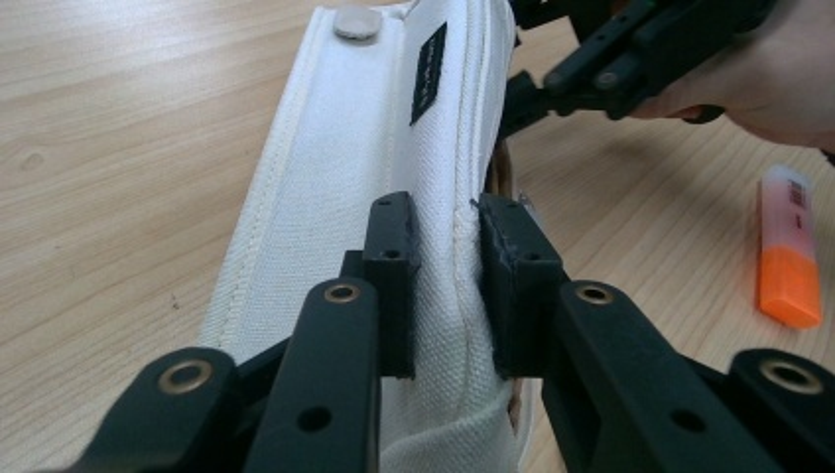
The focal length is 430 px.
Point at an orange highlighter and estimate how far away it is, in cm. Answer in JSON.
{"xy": [788, 267], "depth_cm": 22.0}
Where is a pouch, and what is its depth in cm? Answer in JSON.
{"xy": [335, 168], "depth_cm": 19.7}
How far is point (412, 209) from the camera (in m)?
0.112
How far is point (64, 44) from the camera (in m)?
0.212
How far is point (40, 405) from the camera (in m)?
0.133
